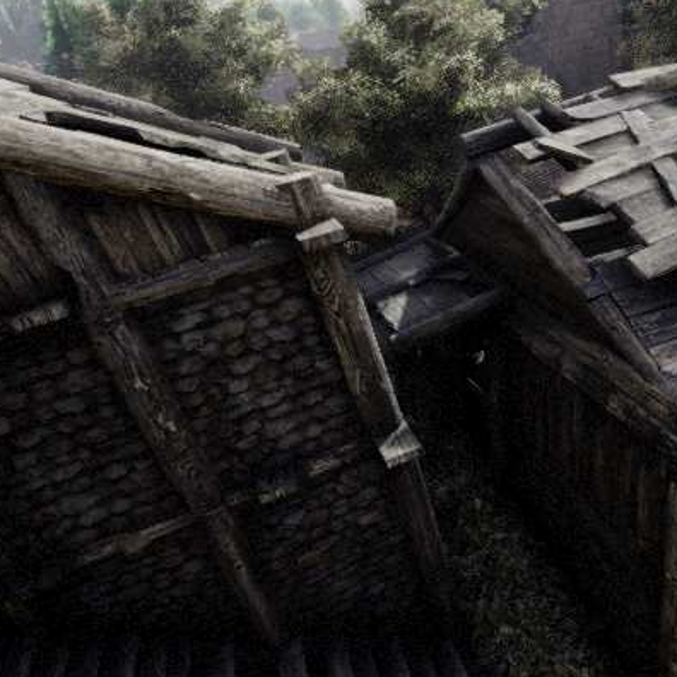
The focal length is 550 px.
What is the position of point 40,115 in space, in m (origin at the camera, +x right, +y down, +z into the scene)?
(-3.56, -2.72, 7.22)

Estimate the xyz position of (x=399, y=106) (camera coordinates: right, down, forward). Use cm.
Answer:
(168, -616, 1444)

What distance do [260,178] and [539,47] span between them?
85.0 ft

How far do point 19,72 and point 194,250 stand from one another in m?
5.46

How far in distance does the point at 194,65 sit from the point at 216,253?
16.3 metres

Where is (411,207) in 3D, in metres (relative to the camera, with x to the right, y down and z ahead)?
(2.19, -3.82, 15.83)

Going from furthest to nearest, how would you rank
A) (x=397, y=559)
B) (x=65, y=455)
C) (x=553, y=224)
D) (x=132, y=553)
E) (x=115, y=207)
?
(x=397, y=559) → (x=553, y=224) → (x=132, y=553) → (x=65, y=455) → (x=115, y=207)

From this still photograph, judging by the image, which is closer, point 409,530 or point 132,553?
point 132,553

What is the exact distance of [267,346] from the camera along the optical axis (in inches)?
263

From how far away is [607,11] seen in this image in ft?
85.0

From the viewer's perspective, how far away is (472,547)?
10791 millimetres

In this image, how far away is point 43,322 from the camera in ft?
18.6

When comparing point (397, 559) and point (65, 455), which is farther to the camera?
point (397, 559)

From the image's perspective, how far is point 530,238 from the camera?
7.95 m

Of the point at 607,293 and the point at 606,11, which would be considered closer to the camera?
the point at 607,293

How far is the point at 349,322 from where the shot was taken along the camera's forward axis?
6594 millimetres

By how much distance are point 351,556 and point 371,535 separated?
43 cm

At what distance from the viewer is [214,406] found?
268 inches

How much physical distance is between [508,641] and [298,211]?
8.14 meters

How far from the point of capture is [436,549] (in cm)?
839

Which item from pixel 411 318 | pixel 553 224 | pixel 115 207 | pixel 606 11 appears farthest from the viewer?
pixel 606 11

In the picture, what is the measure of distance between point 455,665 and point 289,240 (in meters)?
7.35

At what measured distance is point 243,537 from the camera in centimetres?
742
